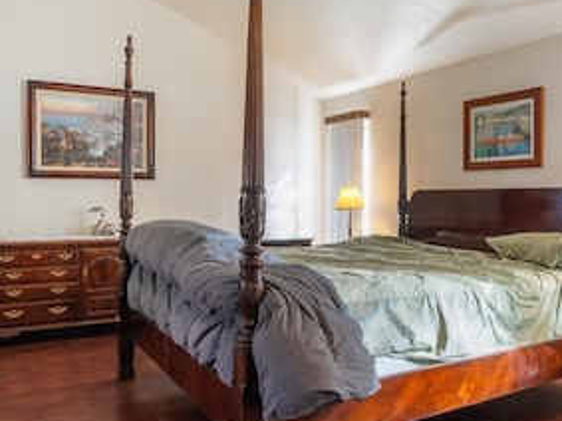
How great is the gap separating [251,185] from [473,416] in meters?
1.96

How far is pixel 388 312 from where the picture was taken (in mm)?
2317

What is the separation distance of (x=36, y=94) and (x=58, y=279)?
62.9 inches

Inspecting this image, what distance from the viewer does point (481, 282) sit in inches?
102

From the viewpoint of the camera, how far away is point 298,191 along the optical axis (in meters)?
6.22

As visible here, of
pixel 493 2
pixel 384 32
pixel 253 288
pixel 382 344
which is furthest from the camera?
pixel 384 32

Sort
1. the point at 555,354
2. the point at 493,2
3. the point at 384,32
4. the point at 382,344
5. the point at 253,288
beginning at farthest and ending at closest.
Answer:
the point at 384,32, the point at 493,2, the point at 555,354, the point at 382,344, the point at 253,288

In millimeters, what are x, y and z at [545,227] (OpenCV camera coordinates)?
(1762, 111, 3572)

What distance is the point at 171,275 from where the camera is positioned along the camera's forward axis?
2507 millimetres

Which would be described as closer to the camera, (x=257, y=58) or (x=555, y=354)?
(x=257, y=58)

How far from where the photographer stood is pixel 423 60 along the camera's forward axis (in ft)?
15.1

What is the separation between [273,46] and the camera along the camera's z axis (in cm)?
549

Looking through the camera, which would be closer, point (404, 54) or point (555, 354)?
point (555, 354)

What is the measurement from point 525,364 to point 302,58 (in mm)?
3724

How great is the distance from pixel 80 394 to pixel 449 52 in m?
3.52

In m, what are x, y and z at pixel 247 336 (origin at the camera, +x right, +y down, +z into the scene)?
(-0.10, 0.42, 1.88)

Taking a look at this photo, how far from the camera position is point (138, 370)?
3866 mm

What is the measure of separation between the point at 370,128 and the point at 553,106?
6.67 feet

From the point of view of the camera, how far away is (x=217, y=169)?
5808 mm

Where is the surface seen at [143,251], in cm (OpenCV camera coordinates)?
(-71, 21, 308)

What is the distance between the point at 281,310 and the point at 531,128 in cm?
274

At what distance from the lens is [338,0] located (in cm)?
426
